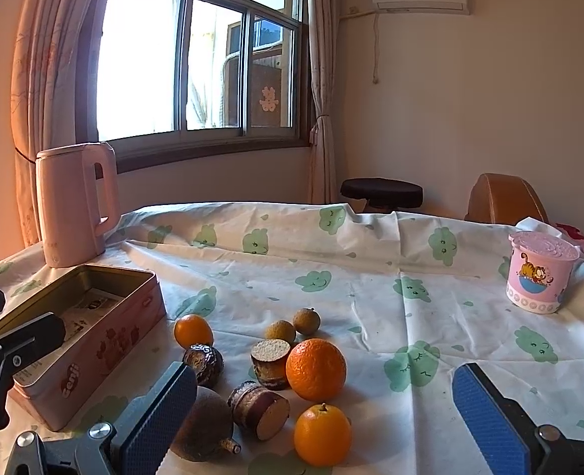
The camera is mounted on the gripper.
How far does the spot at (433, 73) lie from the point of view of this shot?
I'd estimate 203.3 cm.
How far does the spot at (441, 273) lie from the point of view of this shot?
I'd estimate 39.8 cm.
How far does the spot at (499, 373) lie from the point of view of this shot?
I'd estimate 20.9 cm.
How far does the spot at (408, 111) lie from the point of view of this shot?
I'd estimate 223.8 cm.
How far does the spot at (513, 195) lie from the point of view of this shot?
I'd estimate 111.0 cm.
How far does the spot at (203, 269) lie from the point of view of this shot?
I'd estimate 42.6 cm.
